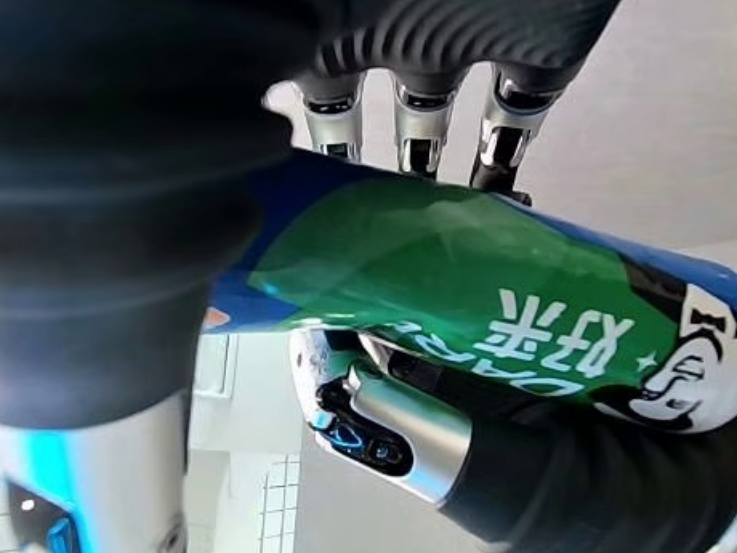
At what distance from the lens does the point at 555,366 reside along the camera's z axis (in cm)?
12.8

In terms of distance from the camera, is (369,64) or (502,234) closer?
(369,64)

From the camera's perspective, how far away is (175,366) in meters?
0.08

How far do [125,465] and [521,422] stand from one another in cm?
11.4

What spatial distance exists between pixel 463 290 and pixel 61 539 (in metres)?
0.09

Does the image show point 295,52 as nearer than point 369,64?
Yes

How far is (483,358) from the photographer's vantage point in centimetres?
12.5

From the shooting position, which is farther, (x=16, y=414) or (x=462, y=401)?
(x=462, y=401)

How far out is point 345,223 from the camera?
11.2cm

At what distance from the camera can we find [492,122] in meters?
0.17

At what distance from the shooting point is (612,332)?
126 mm

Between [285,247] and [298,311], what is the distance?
0.048ft

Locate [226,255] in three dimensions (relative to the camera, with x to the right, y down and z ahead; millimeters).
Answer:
(-21, -3, 77)

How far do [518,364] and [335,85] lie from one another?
86 mm

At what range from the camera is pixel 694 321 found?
0.13 meters

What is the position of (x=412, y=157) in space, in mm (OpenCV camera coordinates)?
(15, -40, 181)

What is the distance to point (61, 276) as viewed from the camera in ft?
0.20

